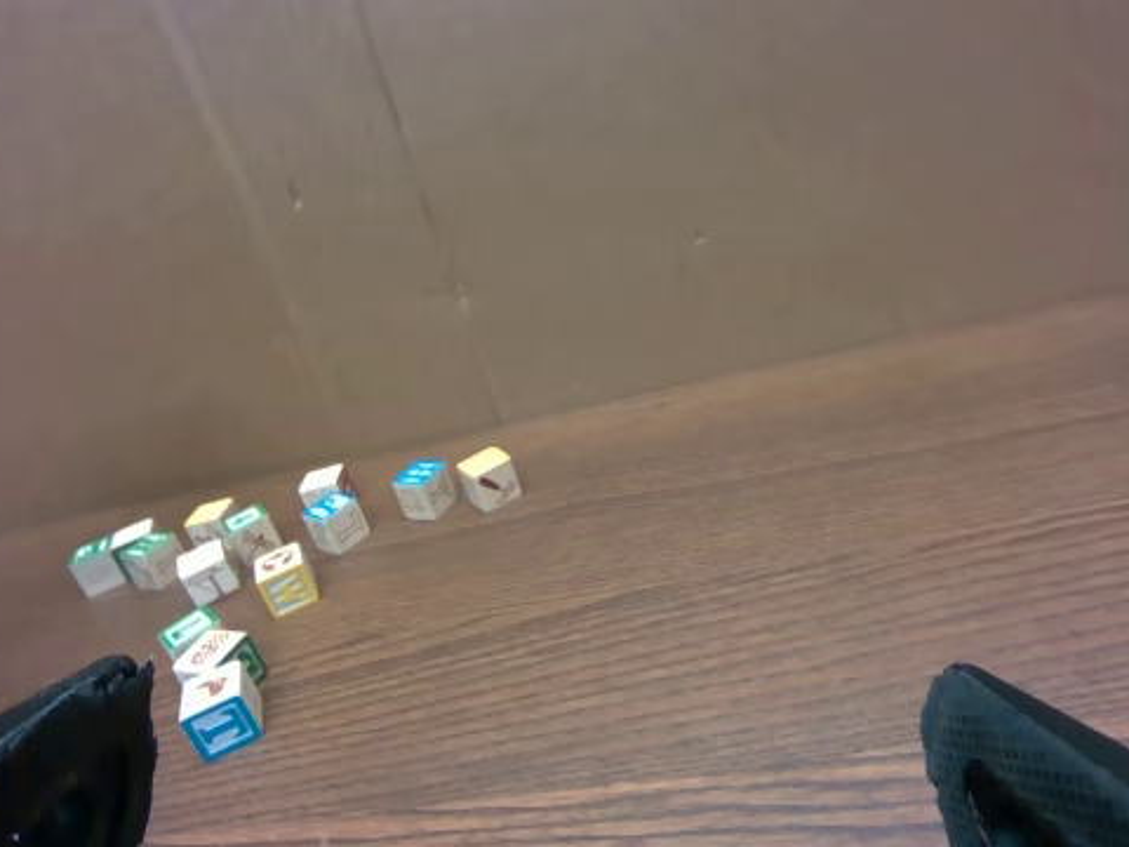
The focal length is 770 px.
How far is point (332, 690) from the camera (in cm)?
40.2
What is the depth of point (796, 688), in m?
0.32
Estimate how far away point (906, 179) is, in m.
0.54
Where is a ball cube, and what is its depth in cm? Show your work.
Position in the image: (422, 483)
Edge pixels: (413, 461), (436, 518)
Span in the image = √((436 − 413)² + (518 − 461)²) = 61 px
True span ≈ 4.3 cm
Distance from the camera = focal length × true span ÷ span in the image = 770 × 4.3 ÷ 61 = 54.3 cm
